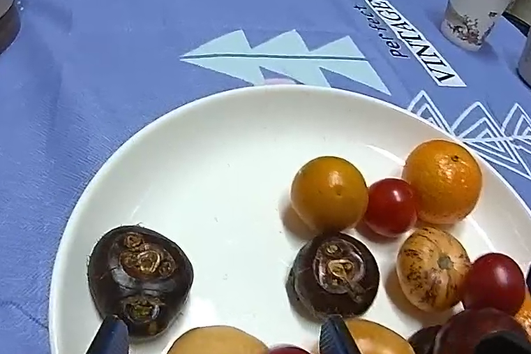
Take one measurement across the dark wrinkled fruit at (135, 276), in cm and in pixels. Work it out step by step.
Actual span ≈ 4.2 cm
Edge pixels: (95, 247), (180, 309)
Span in pixels = √((180 - 95)² + (309 - 247)²) = 105 px
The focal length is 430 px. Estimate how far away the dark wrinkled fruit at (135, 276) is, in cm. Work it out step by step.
Distance from the camera = focal length · actual span / span in pixels = 430 · 4.2 / 105 = 17.2 cm
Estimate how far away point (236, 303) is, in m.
0.193
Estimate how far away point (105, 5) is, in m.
0.363
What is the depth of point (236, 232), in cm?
21.5
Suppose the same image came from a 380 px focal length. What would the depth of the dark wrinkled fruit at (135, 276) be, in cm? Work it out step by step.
Distance from the camera = focal length · actual span / span in pixels = 380 · 4.2 / 105 = 15.2 cm
